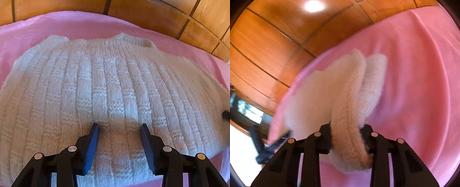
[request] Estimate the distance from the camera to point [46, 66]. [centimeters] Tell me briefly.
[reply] 14.5 centimetres from the camera.
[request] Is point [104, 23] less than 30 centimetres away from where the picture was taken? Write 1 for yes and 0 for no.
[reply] 0
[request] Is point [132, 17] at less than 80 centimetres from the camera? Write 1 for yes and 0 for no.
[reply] 1
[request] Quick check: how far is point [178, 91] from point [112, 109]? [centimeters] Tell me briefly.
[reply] Somewhere around 10.9 centimetres.
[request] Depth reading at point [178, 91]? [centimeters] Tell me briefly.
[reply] Close to 16.3 centimetres.
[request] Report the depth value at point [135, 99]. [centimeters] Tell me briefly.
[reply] Somewhere near 13.8 centimetres.
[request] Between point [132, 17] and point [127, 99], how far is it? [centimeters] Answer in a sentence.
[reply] My estimate is 44.6 centimetres.
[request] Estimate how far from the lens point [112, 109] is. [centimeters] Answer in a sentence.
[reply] I'd say 12.6 centimetres.
